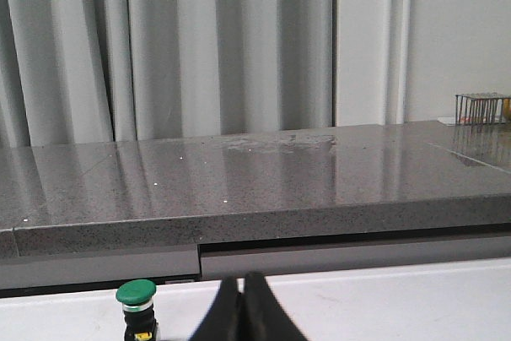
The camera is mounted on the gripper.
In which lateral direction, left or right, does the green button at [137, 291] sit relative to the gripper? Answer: left
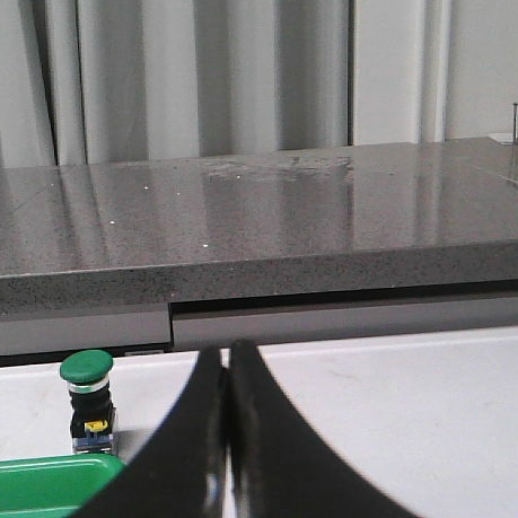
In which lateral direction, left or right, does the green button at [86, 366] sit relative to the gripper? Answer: left
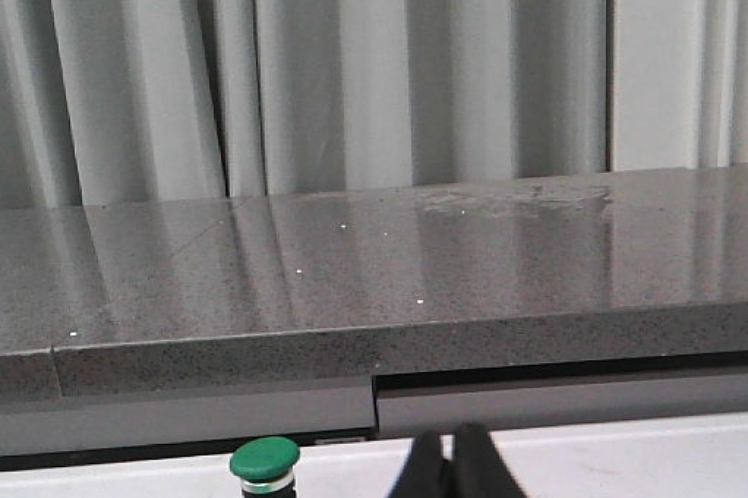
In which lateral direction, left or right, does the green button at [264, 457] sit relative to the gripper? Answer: left
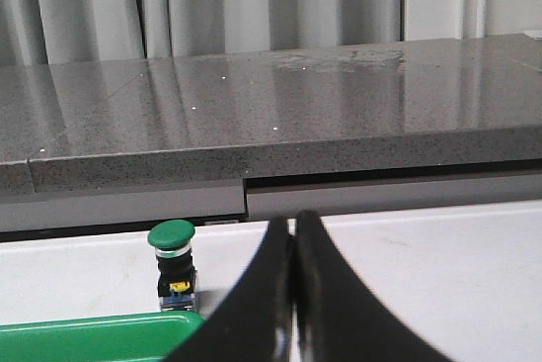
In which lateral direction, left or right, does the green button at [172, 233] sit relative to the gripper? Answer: left
